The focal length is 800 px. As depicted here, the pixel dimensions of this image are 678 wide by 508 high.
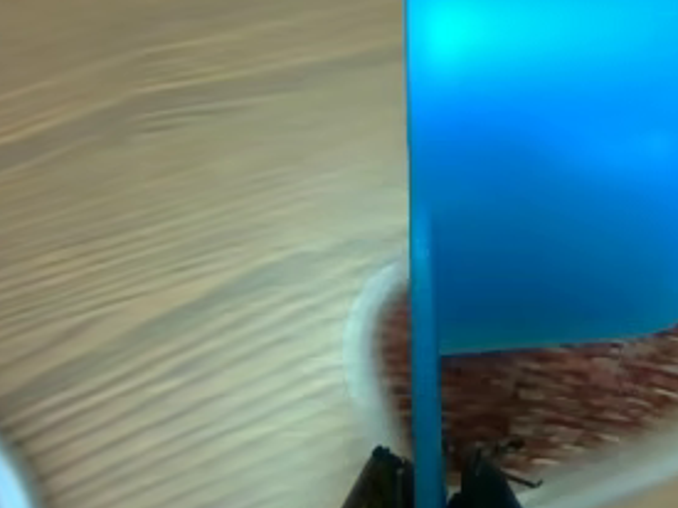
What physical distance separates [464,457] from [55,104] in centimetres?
26.2

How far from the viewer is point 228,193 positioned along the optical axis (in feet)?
1.33

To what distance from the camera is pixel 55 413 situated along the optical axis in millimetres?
393

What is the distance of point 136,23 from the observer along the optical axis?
0.42m

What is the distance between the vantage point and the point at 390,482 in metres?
0.08

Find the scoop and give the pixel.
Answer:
(585, 87)

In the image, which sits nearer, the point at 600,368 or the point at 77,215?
the point at 600,368

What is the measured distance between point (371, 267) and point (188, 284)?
3.44 inches

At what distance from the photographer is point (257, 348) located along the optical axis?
1.288 ft

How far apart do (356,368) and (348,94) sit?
15.5 centimetres

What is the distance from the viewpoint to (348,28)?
1.358 ft

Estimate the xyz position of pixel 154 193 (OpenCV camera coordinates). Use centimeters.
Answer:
(-8.8, -3.0, 40.6)

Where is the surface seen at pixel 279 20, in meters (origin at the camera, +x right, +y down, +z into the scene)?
(-0.029, -0.121, 0.417)

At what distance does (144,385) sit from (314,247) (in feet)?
0.33

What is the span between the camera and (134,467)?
1.272 ft

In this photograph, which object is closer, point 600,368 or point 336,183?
point 600,368

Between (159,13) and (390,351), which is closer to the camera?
(390,351)

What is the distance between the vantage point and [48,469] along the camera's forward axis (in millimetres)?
390
